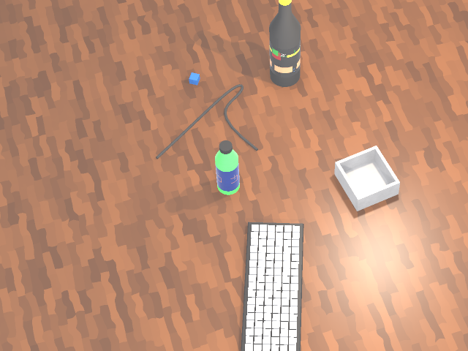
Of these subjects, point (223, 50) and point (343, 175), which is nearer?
point (343, 175)

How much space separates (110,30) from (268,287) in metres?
0.870

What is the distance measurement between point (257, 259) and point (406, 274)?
1.116ft

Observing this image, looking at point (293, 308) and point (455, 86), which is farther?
point (455, 86)

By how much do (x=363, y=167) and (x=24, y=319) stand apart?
34.34 inches

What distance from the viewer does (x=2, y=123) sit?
120.62 inches

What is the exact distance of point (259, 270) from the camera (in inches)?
109.94

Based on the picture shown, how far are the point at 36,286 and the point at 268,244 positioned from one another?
53.8 centimetres

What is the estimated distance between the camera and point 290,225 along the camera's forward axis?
112.48 inches

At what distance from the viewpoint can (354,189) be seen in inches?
112.63

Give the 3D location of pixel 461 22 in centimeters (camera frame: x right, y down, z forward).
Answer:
(58.8, -39.7, 318.9)

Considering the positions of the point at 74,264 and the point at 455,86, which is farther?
the point at 455,86

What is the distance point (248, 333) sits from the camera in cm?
270.7

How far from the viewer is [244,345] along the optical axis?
2695 millimetres

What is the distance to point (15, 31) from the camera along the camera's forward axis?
126.98 inches

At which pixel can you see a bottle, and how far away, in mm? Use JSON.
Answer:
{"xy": [227, 169], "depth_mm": 2833}

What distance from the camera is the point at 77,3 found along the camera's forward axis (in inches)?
128.75

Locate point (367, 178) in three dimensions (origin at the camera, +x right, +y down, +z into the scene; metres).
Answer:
(0.318, 0.006, 2.934)
